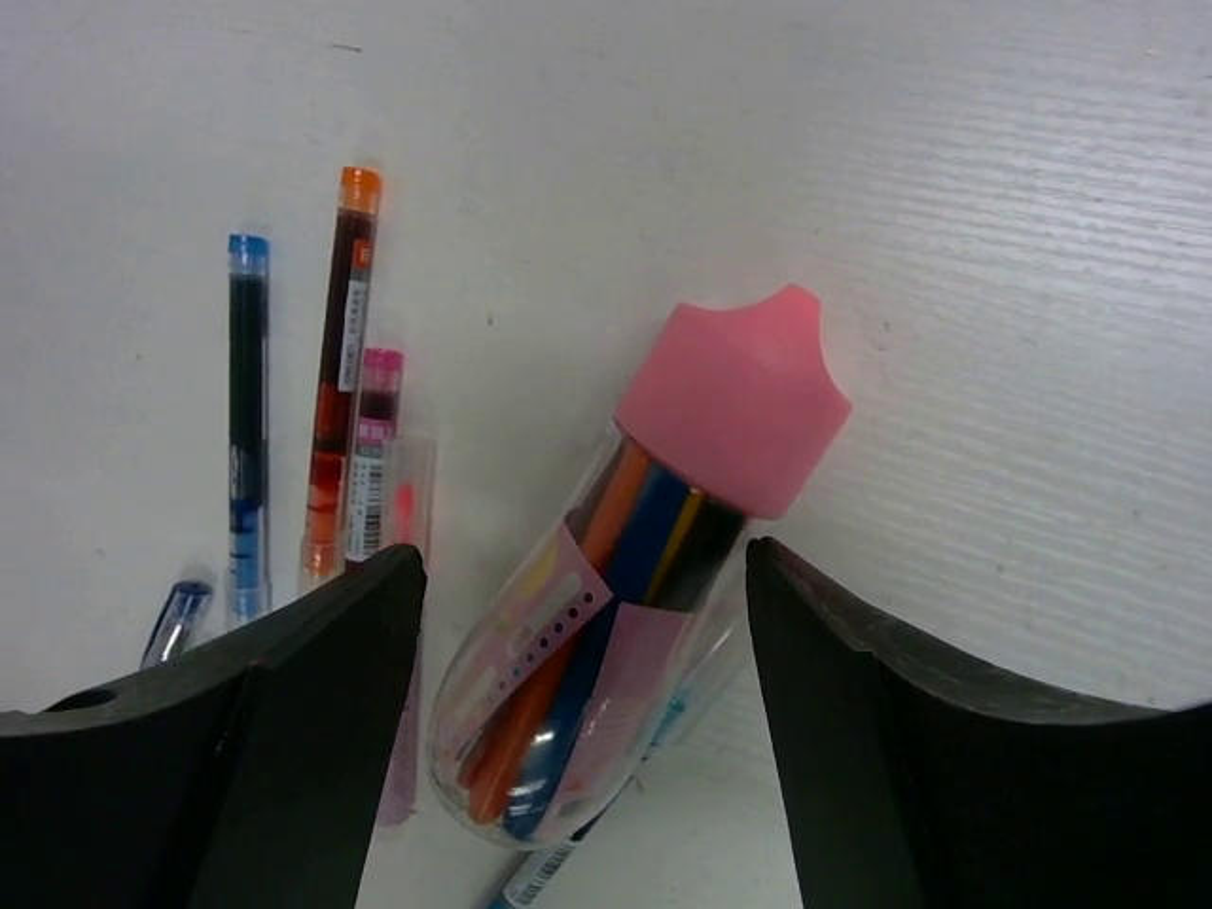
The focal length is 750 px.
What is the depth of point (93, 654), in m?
0.252
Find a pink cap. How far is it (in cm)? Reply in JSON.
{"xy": [733, 402], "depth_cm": 13.9}
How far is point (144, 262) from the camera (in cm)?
22.2
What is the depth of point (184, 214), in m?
0.216
